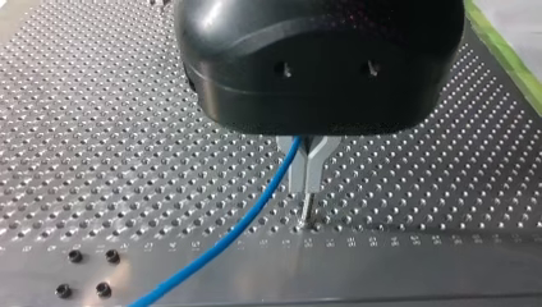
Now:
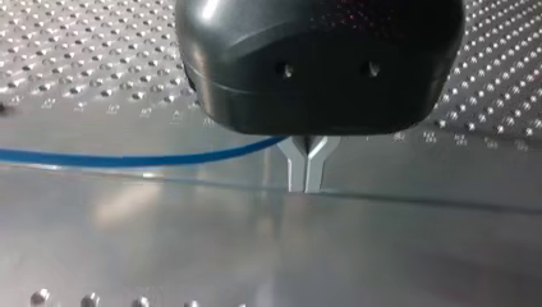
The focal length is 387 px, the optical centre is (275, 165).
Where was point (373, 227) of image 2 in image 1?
out of view
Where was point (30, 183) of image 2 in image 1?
out of view
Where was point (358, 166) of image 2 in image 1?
[371, 273]
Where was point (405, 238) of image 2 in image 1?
out of view
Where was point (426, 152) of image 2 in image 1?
[414, 254]
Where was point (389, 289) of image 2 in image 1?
out of view
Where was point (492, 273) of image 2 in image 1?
out of view
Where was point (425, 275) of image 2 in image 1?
out of view
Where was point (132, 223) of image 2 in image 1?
out of view
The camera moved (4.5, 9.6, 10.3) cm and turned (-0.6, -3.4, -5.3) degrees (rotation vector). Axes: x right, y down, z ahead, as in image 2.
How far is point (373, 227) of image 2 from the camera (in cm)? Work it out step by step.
Match in image 1: out of view, so can't triangulate
Estimated depth ~ 19.5 cm
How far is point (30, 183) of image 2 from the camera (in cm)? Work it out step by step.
Match in image 1: out of view, so can't triangulate
Estimated depth ~ 19.6 cm
